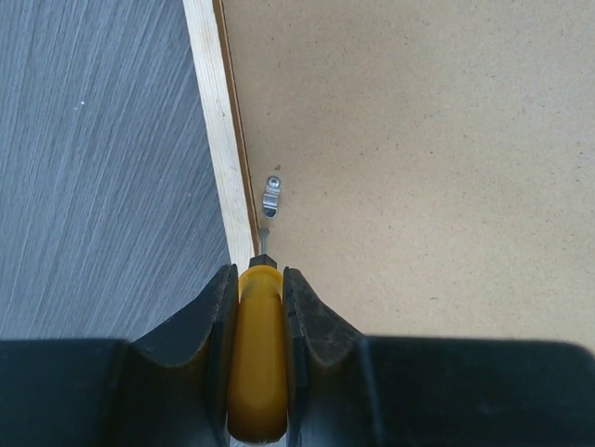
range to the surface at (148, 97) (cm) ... 21.7
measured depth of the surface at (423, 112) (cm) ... 18.4
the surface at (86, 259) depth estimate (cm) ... 26.9
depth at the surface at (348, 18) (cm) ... 17.6
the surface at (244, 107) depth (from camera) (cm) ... 20.0
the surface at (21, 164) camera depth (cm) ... 25.1
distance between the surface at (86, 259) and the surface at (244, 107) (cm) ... 16.2
